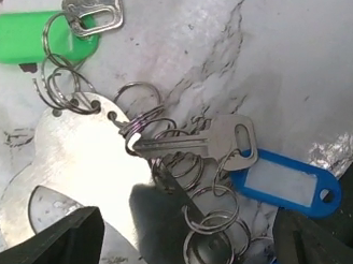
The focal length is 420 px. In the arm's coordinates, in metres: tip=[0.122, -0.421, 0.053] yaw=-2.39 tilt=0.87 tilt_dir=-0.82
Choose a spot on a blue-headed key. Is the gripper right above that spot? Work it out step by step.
Blue-headed key: pixel (286, 184)
Where the gripper would land: (191, 207)
Offset right in the picture ≈ 0.041 m
Offset up in the picture ≈ 0.011 m
Picture right, in the arm's axes = (cos(yaw), sin(yaw)) = (cos(-2.39), sin(-2.39)) = (-0.731, -0.683)
Picture up, in the arm's axes = (-sin(yaw), cos(yaw)) = (0.683, -0.731)
Move = offset right × picture right + offset up × picture up = 0.041 × (-0.731, -0.683) + 0.011 × (0.683, -0.731) = (-0.022, -0.036) m
Target = tip + move = (0.122, -0.421) + (-0.022, -0.036) = (0.100, -0.457) m
Length of the move = √((-0.022)² + (-0.036)²) = 0.042 m
Lined up (within 0.02 m)? 0.042 ≥ 0.02, so no
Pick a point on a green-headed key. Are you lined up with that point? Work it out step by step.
Green-headed key: pixel (26, 41)
Where the gripper would land: (191, 207)
Offset right in the picture ≈ -0.071 m
Offset up in the picture ≈ 0.072 m
Picture right, in the arm's axes = (cos(yaw), sin(yaw)) = (cos(-2.39), sin(-2.39)) = (-0.731, -0.683)
Picture up, in the arm's axes = (-sin(yaw), cos(yaw)) = (0.683, -0.731)
Move = offset right × picture right + offset up × picture up = -0.071 × (-0.731, -0.683) + 0.072 × (0.683, -0.731) = (0.101, -0.004) m
Target = tip + move = (0.122, -0.421) + (0.101, -0.004) = (0.223, -0.425) m
Length of the move = √(0.101² + (-0.004)²) = 0.101 m
Lined up (within 0.02 m)? 0.101 ≥ 0.02, so no
